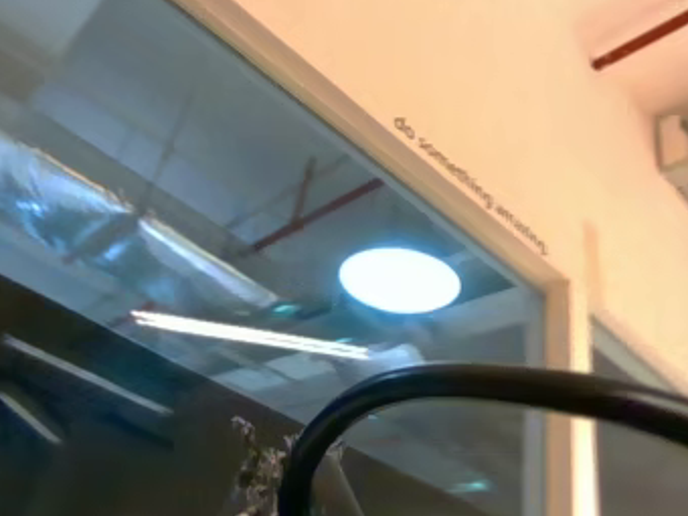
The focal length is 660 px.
The distance from the camera to the point at [413, 258] is 115.1 centimetres.
The distance from the camera to the point at [415, 322] is 110.0 centimetres.
The distance from the camera to the point at [545, 504] is 114.7 centimetres.
The distance from the camera to the point at [63, 235] is 71.6 centimetres.
The distance from the camera to the point at [678, 318] is 172.8 centimetres.
The distance from the camera to the point at [347, 1] is 105.8 centimetres.
